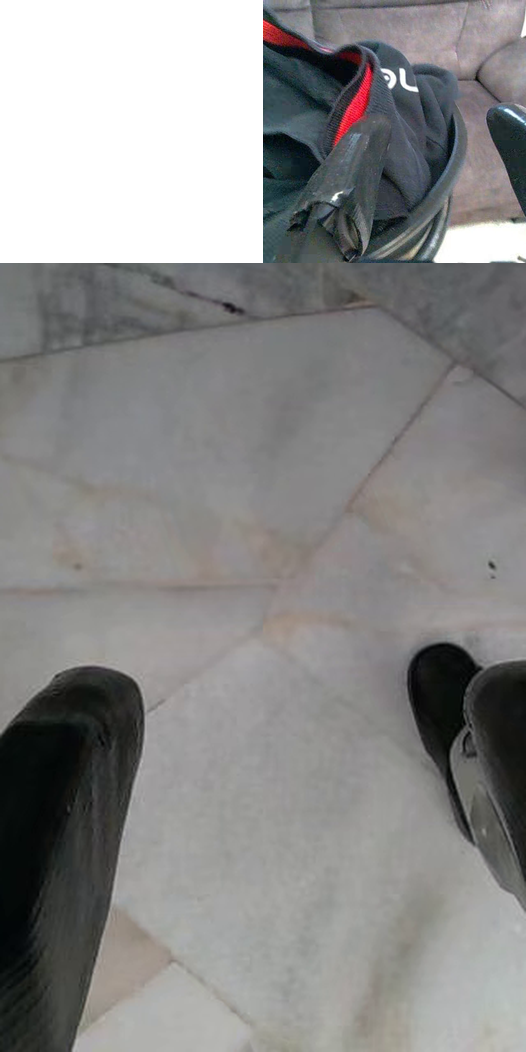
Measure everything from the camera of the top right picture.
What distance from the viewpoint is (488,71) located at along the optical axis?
0.88m

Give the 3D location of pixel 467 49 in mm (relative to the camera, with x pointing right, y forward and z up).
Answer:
(298, 895, 336)

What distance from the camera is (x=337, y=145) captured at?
0.232 feet

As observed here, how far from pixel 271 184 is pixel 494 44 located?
39.05 inches

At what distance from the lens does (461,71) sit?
36.25 inches

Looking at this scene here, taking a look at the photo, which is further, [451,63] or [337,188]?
[451,63]

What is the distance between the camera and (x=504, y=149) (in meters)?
0.09

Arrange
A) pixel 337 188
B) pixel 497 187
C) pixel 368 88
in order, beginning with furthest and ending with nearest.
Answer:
pixel 497 187, pixel 368 88, pixel 337 188

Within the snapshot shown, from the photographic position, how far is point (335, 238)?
0.06 metres

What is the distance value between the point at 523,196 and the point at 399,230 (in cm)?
7.7

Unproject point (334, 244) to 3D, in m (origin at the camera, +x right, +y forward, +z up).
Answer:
(-0.017, 0.063, -0.031)

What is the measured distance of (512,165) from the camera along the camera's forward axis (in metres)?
0.08

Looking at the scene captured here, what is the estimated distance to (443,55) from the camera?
89.4 centimetres

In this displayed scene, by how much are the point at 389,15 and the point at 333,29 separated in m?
0.22

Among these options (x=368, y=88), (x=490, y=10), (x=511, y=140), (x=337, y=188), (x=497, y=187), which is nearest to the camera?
(x=337, y=188)

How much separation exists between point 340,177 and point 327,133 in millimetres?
54

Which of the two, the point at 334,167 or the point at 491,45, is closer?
the point at 334,167

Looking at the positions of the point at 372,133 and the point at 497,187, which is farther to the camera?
the point at 497,187

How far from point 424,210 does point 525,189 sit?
0.250 feet

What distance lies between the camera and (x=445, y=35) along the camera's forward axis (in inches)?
34.51

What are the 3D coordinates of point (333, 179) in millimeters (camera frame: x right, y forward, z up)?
(-16, 61, -13)

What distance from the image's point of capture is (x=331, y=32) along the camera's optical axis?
2.875 ft

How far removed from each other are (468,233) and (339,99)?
90.8 centimetres
